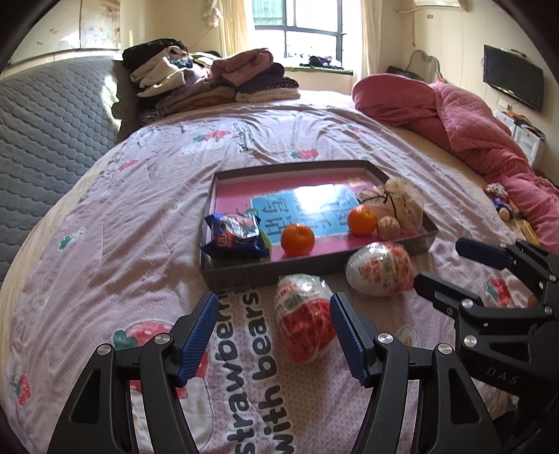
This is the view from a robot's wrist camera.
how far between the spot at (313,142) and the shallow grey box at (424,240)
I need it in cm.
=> That's roughly 39.7 centimeters.
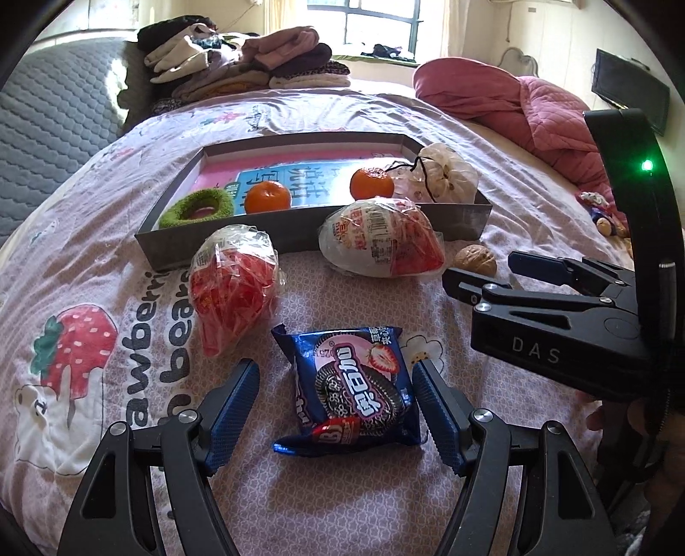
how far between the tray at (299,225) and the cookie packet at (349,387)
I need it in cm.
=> That's roughly 11.8 centimeters.
